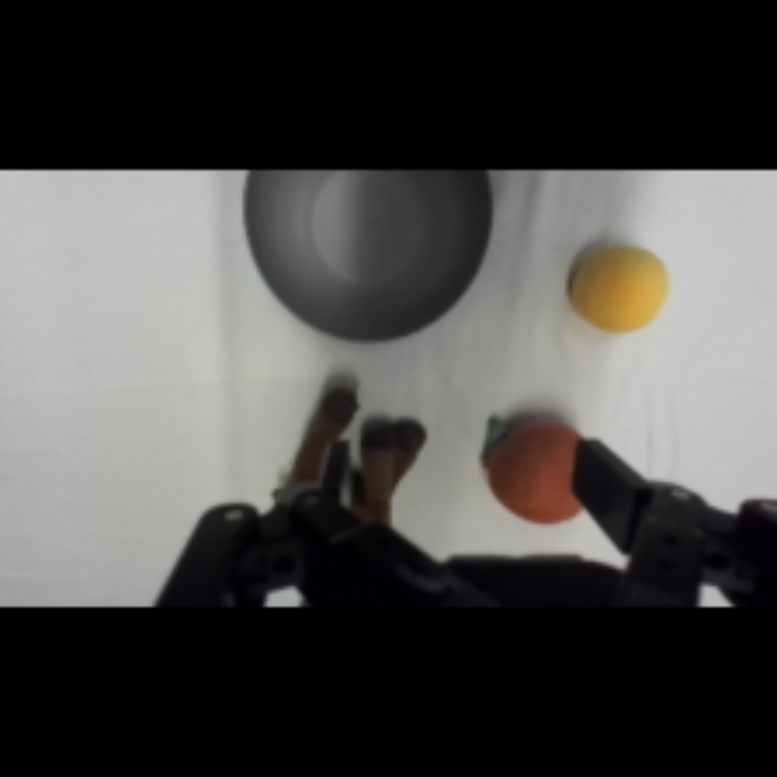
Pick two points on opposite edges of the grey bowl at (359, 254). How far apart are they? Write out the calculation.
True size ≈ 18.9 cm
Opposite edges: (254, 254), (483, 254)
Size in pixels = 483 - 254 = 229 px
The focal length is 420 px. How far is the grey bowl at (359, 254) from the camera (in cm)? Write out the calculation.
Depth = focal length * true size / size in pixels = 420 * 18.9 / 229 = 34.7 cm
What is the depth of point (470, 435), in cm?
41.4
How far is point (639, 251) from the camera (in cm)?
32.5
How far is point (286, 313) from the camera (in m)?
0.376
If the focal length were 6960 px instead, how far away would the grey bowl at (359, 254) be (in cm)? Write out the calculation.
Depth = focal length * true size / size in pixels = 6960 * 18.9 / 229 = 574.4 cm
